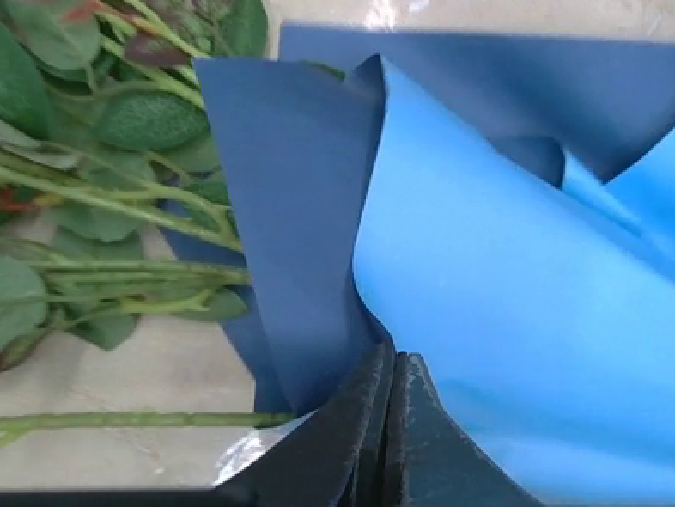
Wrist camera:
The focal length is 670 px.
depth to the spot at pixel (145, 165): 25 cm
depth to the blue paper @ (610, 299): 18 cm
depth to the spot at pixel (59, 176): 24 cm
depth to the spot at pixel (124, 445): 26 cm
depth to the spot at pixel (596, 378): 18 cm
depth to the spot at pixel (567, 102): 24 cm
